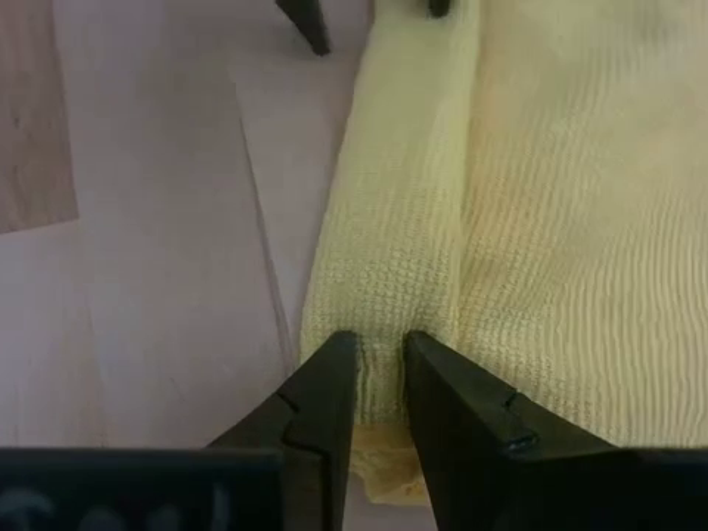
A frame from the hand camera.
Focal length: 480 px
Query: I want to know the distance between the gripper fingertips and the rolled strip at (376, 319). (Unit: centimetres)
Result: 1.1
